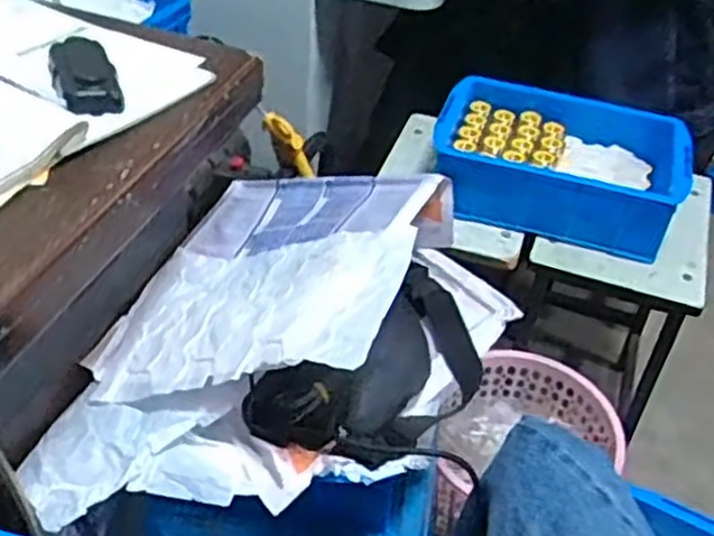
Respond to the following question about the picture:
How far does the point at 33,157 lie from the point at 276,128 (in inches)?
18.93

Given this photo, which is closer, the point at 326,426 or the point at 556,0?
the point at 326,426

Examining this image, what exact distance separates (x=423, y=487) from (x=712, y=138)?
0.80 m

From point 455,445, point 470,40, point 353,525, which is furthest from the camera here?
point 470,40

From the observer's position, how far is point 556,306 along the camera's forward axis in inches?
58.57

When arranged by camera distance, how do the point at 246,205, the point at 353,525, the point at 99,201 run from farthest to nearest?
1. the point at 246,205
2. the point at 353,525
3. the point at 99,201

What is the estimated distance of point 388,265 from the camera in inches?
27.89

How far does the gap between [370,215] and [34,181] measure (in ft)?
1.07

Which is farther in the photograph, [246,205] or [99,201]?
[246,205]

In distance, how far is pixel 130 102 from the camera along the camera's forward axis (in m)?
0.71

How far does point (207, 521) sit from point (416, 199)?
378mm

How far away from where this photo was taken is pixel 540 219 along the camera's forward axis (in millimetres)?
1100

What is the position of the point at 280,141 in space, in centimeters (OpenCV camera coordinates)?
(-10.0, -16.5, 105.6)

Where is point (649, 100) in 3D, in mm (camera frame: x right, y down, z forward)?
(517, -296, 1402)

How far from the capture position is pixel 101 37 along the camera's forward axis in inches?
30.89

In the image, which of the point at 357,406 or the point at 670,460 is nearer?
the point at 357,406

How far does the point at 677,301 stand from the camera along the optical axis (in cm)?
101.7

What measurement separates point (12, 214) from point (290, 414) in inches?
10.67

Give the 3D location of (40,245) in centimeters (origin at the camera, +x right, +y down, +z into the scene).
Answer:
(-22.0, -1.6, 56.5)

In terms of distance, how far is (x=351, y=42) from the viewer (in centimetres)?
141.5

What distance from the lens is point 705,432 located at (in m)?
1.43

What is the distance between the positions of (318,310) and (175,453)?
0.570 feet

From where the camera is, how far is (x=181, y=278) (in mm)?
827
